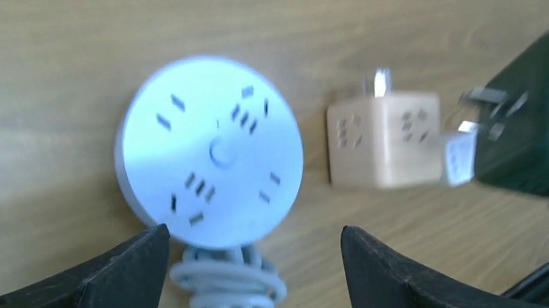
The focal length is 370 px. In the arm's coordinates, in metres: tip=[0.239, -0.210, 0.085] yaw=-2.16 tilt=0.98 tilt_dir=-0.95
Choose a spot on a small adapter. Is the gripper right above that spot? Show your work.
Small adapter: at (383, 131)
Going straight down, the gripper lands at: (217, 224)
Gap right in the image ≈ 0.097 m
Gap up in the image ≈ 0.051 m
Image right, in the arm's axes = (cos(yaw), sin(yaw)) = (cos(-2.16), sin(-2.16)) = (-0.556, -0.831)
Image up, in the arm's axes = (-sin(yaw), cos(yaw)) = (0.831, -0.556)
Move = gap right × image right + gap up × image up = 0.097 × (-0.556, -0.831) + 0.051 × (0.831, -0.556) = (-0.012, -0.109) m
New position = tip + move = (0.239, -0.210) + (-0.012, -0.109) = (0.227, -0.319) m
Length of the move = √((-0.012)² + (-0.109)²) = 0.110 m
Lined up (within 0.02 m)? 0.110 ≥ 0.02, so no
